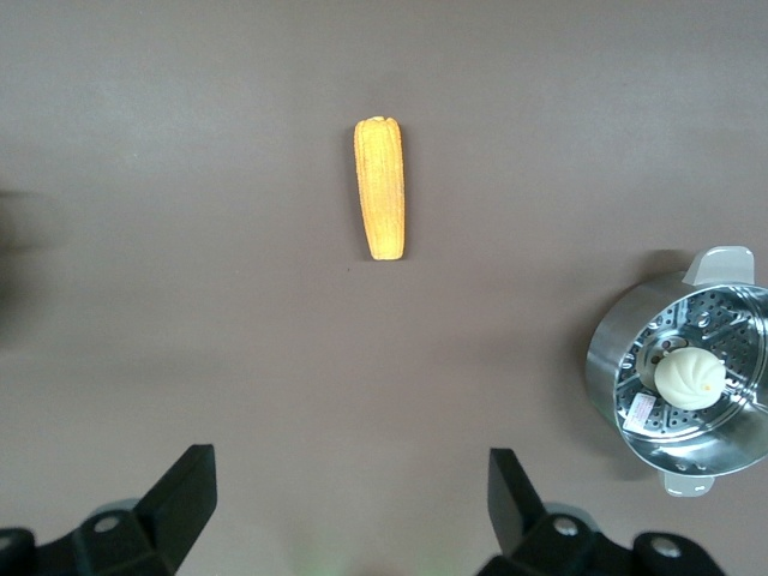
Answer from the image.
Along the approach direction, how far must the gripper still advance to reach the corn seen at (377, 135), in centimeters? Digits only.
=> 34
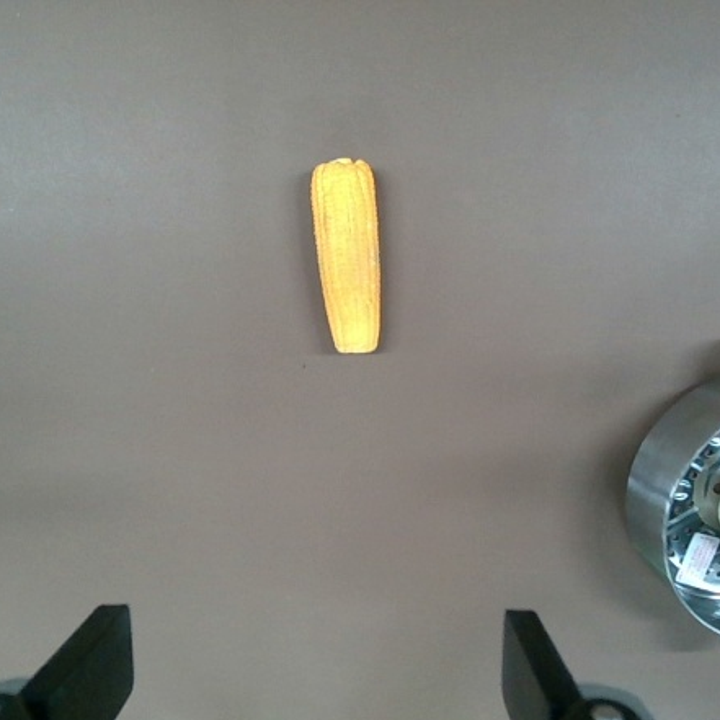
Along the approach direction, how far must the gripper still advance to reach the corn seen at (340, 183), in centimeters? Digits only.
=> 34
